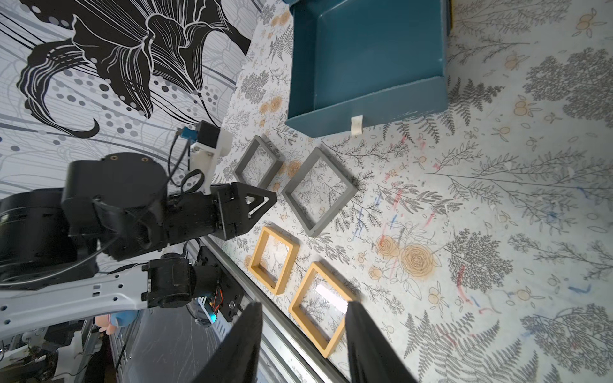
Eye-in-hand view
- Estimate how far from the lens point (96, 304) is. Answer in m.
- Close to 0.326m.
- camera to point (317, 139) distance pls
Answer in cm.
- Approximately 42.5cm.
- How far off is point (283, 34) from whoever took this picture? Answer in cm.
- 56.1cm or so.
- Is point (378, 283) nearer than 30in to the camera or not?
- Yes
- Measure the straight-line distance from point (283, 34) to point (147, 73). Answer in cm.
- About 37.0cm.
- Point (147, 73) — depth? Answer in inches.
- It's 22.1in away.
